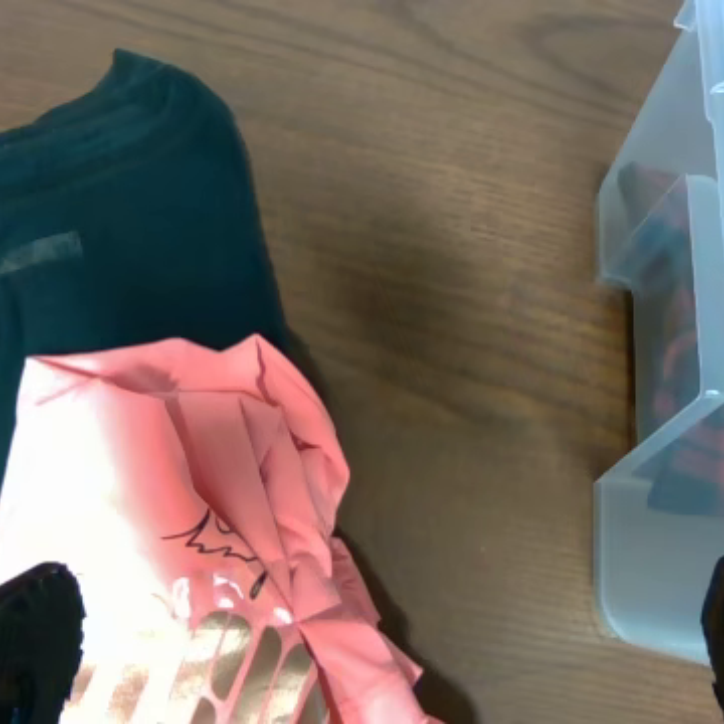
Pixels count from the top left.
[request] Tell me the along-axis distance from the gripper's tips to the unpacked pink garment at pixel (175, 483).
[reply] 0.099 meters from the fingertips.
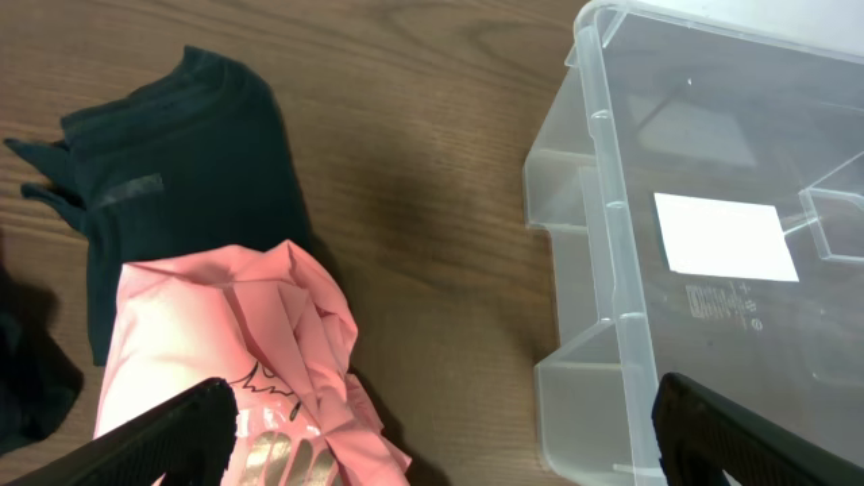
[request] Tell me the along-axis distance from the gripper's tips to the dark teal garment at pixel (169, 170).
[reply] 0.186 meters from the fingertips.
